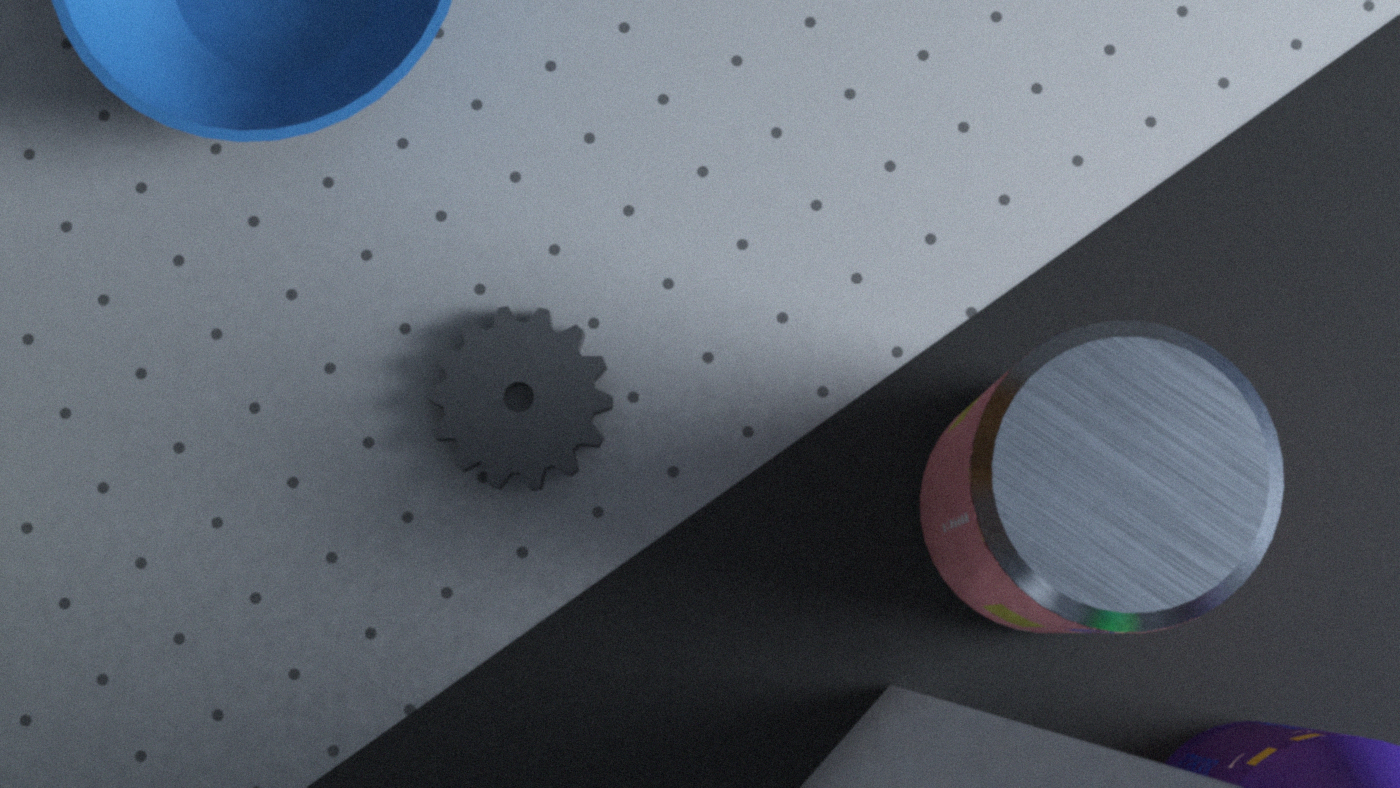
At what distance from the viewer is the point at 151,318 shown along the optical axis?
581 millimetres

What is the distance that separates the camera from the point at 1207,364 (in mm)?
455

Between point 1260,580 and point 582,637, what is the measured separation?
179mm

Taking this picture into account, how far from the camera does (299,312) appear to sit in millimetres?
581

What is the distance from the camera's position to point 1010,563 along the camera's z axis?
45.3 cm

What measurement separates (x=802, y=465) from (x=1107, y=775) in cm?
33.5

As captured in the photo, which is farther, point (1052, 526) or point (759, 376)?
point (759, 376)

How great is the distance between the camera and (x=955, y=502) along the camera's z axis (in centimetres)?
48.6

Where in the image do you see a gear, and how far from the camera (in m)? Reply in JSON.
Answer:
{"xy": [509, 368], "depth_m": 0.570}

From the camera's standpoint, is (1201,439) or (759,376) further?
(759,376)

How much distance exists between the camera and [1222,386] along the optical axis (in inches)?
17.88

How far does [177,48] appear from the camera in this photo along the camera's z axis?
58.1 cm

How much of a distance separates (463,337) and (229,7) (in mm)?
112

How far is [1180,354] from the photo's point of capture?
45.5 centimetres

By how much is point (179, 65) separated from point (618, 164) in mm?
120

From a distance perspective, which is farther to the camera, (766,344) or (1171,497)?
(766,344)

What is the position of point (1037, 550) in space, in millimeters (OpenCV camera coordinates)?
(70, 33, 451)

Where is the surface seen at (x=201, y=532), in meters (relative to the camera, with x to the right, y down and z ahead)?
(-0.132, 0.037, 0.575)
